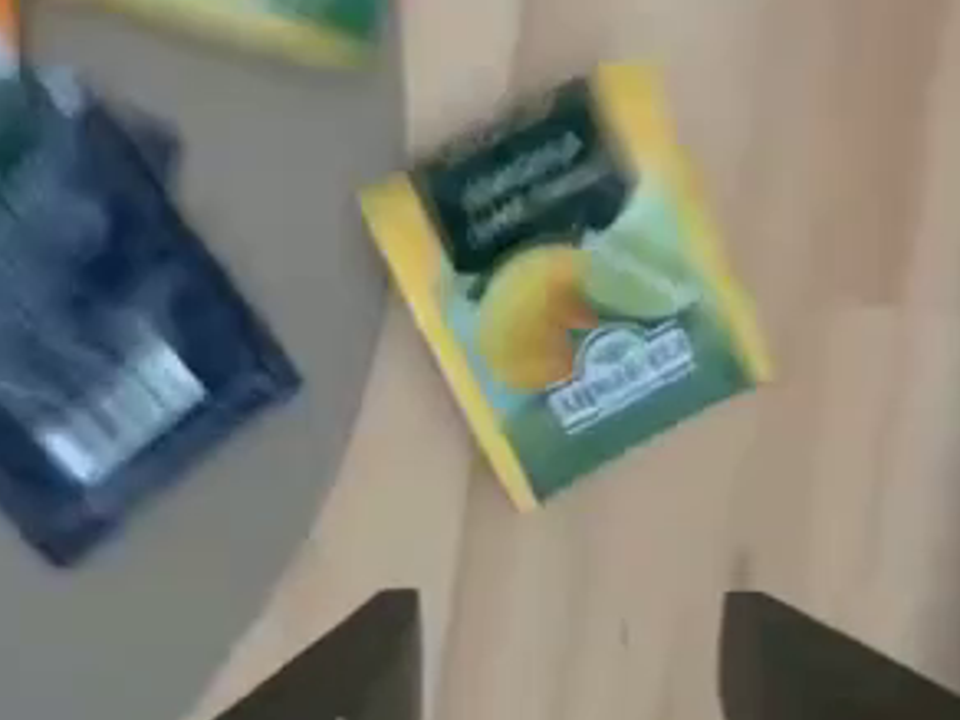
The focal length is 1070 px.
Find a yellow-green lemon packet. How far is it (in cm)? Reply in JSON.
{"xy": [547, 235], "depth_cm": 22.0}
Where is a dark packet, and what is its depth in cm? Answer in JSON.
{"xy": [37, 297], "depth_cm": 20.4}
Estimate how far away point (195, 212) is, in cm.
21.3
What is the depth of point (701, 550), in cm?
24.1
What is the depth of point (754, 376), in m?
0.23
